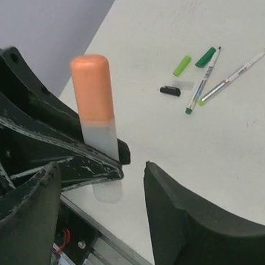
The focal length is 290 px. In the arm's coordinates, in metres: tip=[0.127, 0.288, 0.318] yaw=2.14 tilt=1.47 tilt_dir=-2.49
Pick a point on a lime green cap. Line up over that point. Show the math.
Lime green cap: at (183, 65)
Where the gripper would land: (254, 254)
Offset right in the image ~ -0.037 m
Offset up in the image ~ 0.330 m
Image right, in the arm's axes = (cos(yaw), sin(yaw)) = (cos(2.14), sin(2.14)) = (-0.539, 0.842)
Image up, in the arm's axes = (-sin(yaw), cos(yaw)) = (-0.842, -0.539)
Move = offset right * image right + offset up * image up = -0.037 * (-0.539, 0.842) + 0.330 * (-0.842, -0.539) = (-0.258, -0.209) m
Goal = tip + move = (0.127, 0.288) + (-0.258, -0.209) = (-0.131, 0.079) m
Length of the move = sqrt((-0.258)**2 + (-0.209)**2) = 0.332 m
Lined up before moving (within 0.02 m)? 0.332 >= 0.02, so no
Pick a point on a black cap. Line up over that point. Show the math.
Black cap: at (169, 91)
Where the gripper would land: (254, 254)
Offset right in the image ~ -0.069 m
Offset up in the image ~ 0.284 m
Image right, in the arm's axes = (cos(yaw), sin(yaw)) = (cos(2.14), sin(2.14)) = (-0.539, 0.842)
Image up, in the arm's axes = (-sin(yaw), cos(yaw)) = (-0.842, -0.539)
Move = offset right * image right + offset up * image up = -0.069 * (-0.539, 0.842) + 0.284 * (-0.842, -0.539) = (-0.202, -0.211) m
Goal = tip + move = (0.127, 0.288) + (-0.202, -0.211) = (-0.075, 0.077) m
Length of the move = sqrt((-0.202)**2 + (-0.211)**2) = 0.292 m
Lined up before moving (within 0.02 m)? 0.292 >= 0.02, so no
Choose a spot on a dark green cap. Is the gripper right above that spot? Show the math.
Dark green cap: at (206, 57)
Where the gripper would land: (254, 254)
Offset right in the image ~ 0.006 m (as if seen from straight overhead; perspective puts the point's pixel left of the landing spot)
Offset up in the image ~ 0.324 m
Image right, in the arm's axes = (cos(yaw), sin(yaw)) = (cos(2.14), sin(2.14)) = (-0.539, 0.842)
Image up, in the arm's axes = (-sin(yaw), cos(yaw)) = (-0.842, -0.539)
Move = offset right * image right + offset up * image up = 0.006 * (-0.539, 0.842) + 0.324 * (-0.842, -0.539) = (-0.276, -0.170) m
Goal = tip + move = (0.127, 0.288) + (-0.276, -0.170) = (-0.149, 0.118) m
Length of the move = sqrt((-0.276)**2 + (-0.170)**2) = 0.324 m
Lined up (within 0.02 m)? 0.324 >= 0.02, so no
